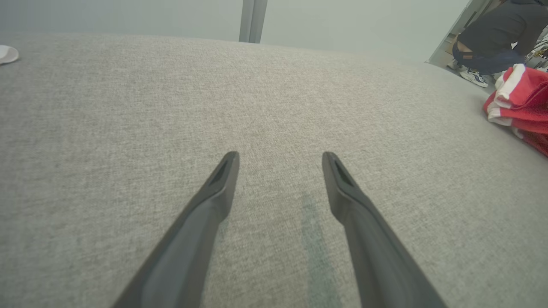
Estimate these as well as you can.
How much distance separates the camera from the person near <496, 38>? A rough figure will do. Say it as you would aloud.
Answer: One hundred sixty-five centimetres
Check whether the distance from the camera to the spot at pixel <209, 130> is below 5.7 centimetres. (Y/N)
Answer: N
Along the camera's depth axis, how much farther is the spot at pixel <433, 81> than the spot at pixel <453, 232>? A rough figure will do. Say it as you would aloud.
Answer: Twenty-three centimetres
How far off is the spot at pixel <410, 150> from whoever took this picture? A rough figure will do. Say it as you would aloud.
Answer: Eighteen centimetres
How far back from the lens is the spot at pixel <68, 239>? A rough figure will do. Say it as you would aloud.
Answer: Eight centimetres
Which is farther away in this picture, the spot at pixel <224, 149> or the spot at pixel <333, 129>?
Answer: The spot at pixel <333, 129>
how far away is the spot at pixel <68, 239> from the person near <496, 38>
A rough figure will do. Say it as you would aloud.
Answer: Two hundred seventy centimetres
